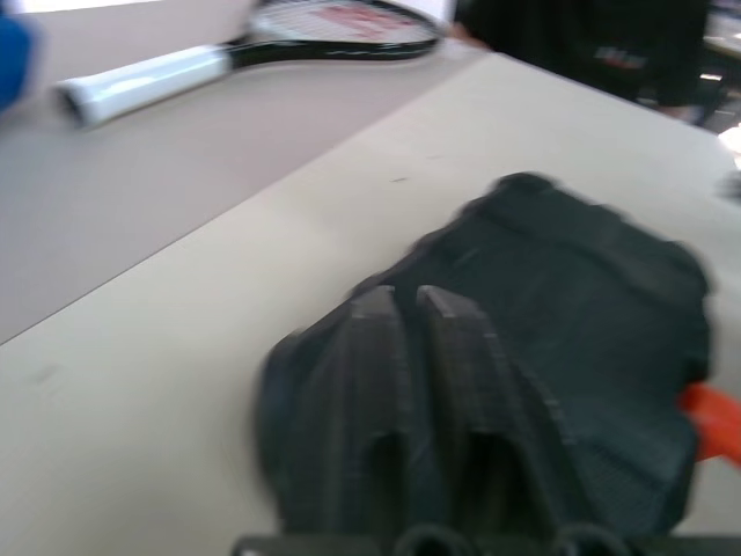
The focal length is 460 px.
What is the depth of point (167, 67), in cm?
31.5
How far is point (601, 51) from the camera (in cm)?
87.5
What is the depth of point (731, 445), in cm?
16.2
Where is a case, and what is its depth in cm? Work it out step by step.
Location: (589, 291)
Edge pixels: (264, 364), (710, 364)
Span in pixels = 710 - 264 = 446 px
Real span ≈ 18.0 cm
Distance from the camera = focal length · real span / span in pixels = 460 · 18.0 / 446 = 18.6 cm
